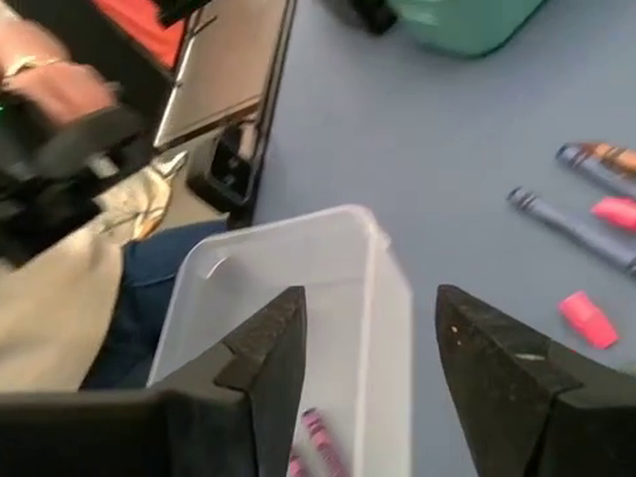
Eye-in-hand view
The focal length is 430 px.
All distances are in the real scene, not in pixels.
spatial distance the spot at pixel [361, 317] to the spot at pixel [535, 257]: 9.9cm
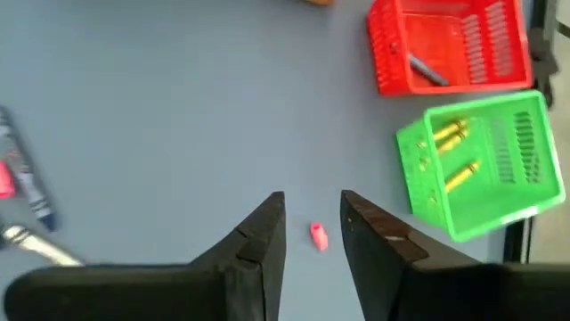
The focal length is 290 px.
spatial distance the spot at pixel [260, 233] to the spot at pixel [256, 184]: 17.4cm
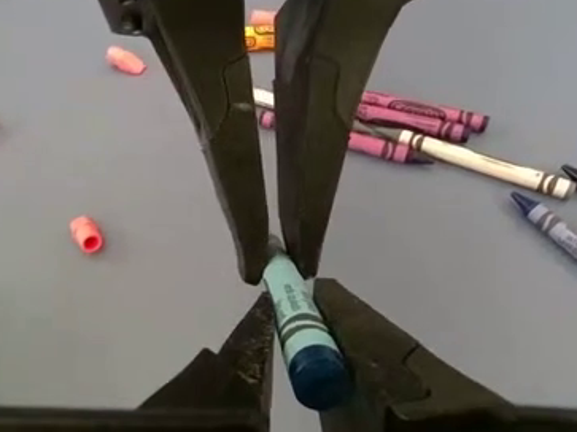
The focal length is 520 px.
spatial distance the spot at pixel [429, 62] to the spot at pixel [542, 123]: 6.9cm
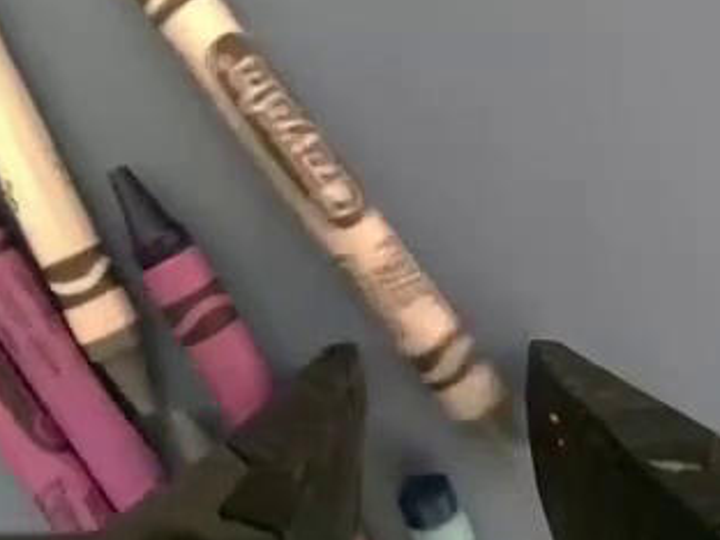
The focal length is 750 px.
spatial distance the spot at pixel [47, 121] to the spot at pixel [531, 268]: 6.9cm
